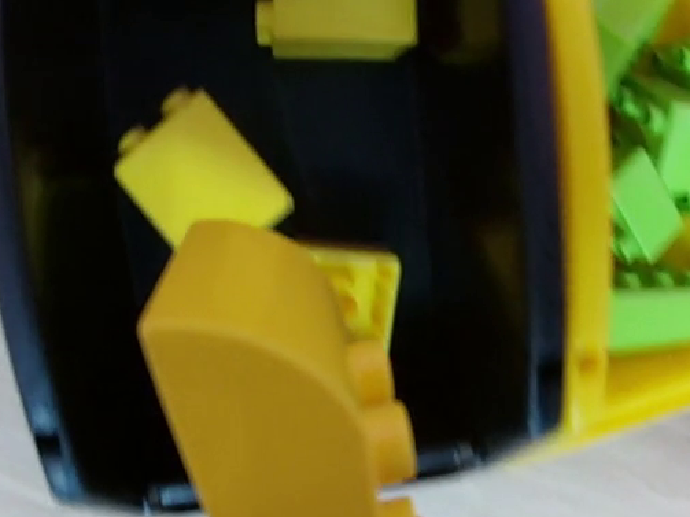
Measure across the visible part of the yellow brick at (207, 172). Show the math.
Physical span ≈ 3.2 cm
Opposite edges: (151, 220), (246, 141)
Span in pixels = √((246 − 151)² + (220 − 141)²) = 124 px
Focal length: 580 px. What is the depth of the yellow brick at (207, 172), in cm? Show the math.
Distance = focal length × physical span ÷ span in pixels = 580 × 3.2 ÷ 124 = 15.0 cm
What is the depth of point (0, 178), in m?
0.100
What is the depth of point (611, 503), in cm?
22.5
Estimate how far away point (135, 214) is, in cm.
17.9
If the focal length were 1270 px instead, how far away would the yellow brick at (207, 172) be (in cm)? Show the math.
Distance = focal length × physical span ÷ span in pixels = 1270 × 3.2 ÷ 124 = 32.8 cm
